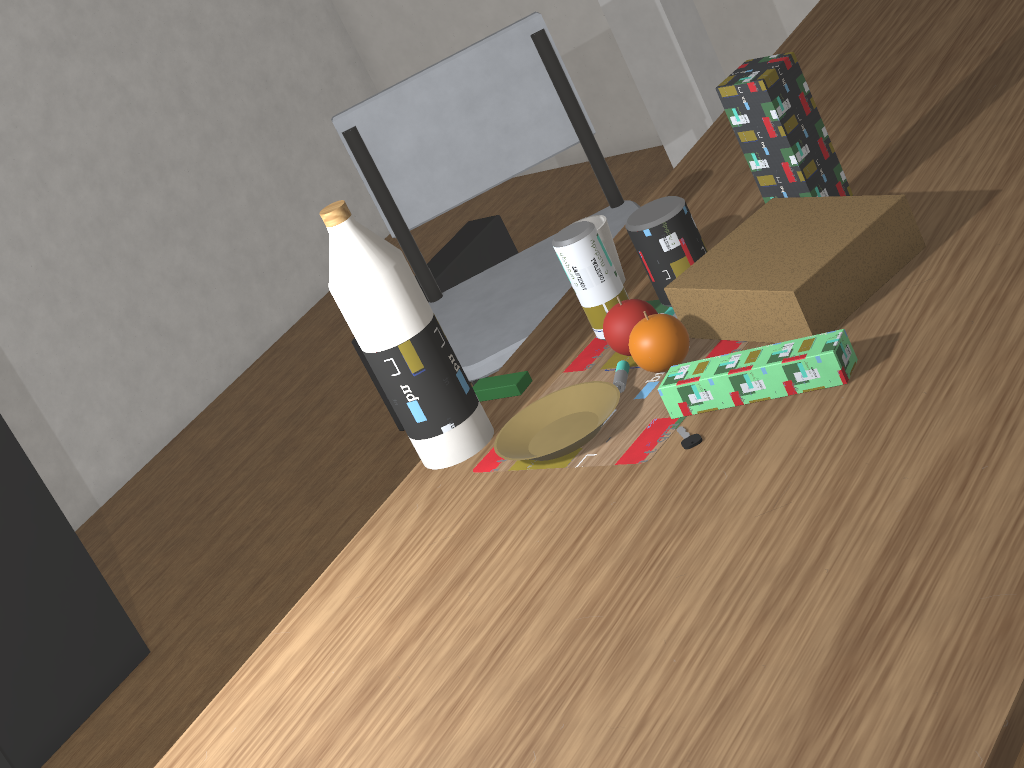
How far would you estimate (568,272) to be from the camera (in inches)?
89.02

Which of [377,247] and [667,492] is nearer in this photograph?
[667,492]

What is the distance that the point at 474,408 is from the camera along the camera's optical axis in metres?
2.184

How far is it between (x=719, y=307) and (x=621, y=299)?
0.178m

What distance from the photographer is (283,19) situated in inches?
217.66

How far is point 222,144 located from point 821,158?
3.279 meters

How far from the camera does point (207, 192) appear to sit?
5.248m

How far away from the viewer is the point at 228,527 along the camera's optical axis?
4.413 m

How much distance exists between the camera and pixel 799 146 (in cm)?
222.3

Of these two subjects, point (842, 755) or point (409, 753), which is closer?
point (842, 755)

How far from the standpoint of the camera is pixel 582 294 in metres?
2.267

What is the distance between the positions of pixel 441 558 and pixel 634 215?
51.1cm

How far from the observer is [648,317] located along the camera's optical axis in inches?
84.22

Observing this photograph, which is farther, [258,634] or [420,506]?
[258,634]

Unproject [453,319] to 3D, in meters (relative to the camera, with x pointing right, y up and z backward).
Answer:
(-0.105, 0.115, -3.550)

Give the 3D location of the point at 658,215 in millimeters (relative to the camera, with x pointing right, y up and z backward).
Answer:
(166, 191, -2249)

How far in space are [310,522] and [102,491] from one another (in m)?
0.868
